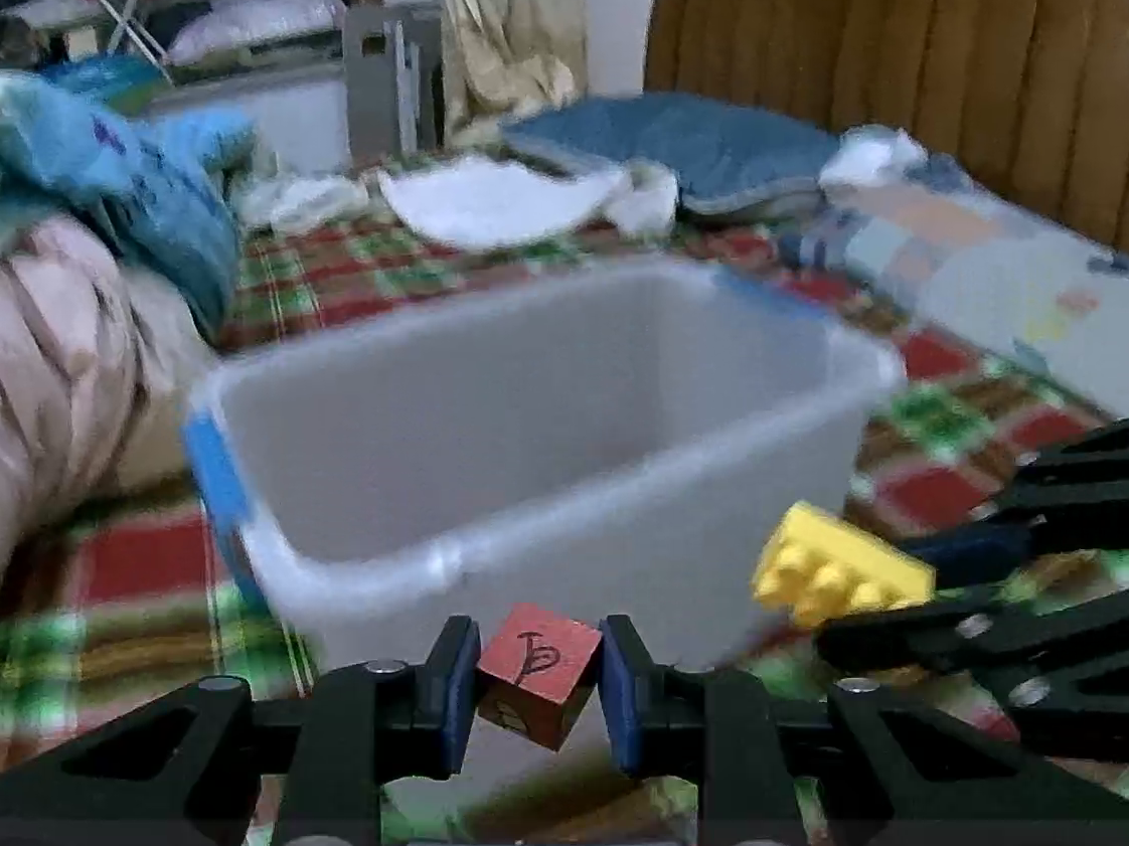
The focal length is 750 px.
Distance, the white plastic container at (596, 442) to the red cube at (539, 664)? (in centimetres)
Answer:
about 31.5 cm
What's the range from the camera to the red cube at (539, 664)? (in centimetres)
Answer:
about 13.3 cm
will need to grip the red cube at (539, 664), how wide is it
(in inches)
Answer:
about 0.8 in
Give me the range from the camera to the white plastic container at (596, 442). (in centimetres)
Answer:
about 44.3 cm
